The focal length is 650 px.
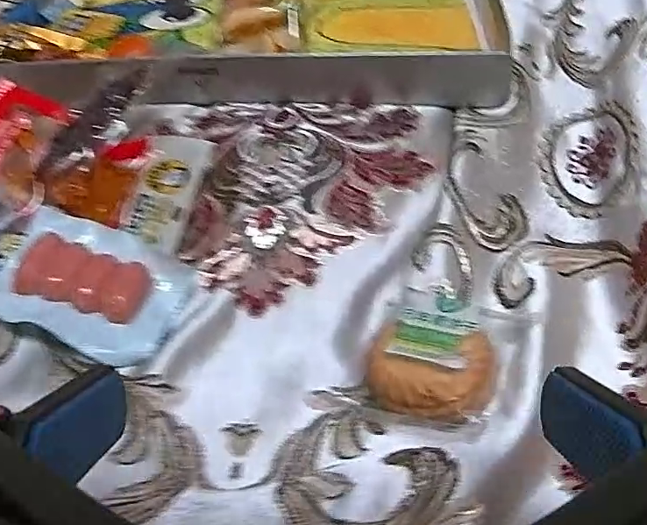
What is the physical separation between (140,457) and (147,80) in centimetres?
23.3

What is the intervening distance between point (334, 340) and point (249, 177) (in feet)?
0.341

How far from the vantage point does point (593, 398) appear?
11.1 cm

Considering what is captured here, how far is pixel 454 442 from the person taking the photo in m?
0.220

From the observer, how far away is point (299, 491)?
204 millimetres

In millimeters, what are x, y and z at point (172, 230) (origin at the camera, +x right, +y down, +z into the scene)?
(-72, -15, 305)

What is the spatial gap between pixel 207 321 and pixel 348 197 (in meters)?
0.095

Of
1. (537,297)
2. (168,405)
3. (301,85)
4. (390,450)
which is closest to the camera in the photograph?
(390,450)

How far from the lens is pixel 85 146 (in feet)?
1.049

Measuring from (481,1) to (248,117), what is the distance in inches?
8.87

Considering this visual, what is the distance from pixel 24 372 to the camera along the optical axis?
264 mm

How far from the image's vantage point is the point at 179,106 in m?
0.380

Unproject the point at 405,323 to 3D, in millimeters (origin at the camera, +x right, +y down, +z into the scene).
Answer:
(31, 24, 248)

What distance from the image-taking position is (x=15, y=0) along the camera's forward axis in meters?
0.448

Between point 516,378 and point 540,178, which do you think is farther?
point 540,178

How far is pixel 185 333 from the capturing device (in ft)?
0.926

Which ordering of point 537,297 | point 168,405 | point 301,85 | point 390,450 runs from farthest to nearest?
point 301,85 > point 537,297 > point 168,405 > point 390,450

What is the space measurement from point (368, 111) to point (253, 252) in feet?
0.373

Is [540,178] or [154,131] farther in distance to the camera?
[154,131]

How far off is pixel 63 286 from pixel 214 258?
74 millimetres

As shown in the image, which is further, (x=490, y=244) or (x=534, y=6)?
(x=534, y=6)

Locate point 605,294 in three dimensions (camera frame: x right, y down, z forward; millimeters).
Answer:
(120, 15, 260)

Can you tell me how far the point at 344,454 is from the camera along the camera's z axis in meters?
0.223
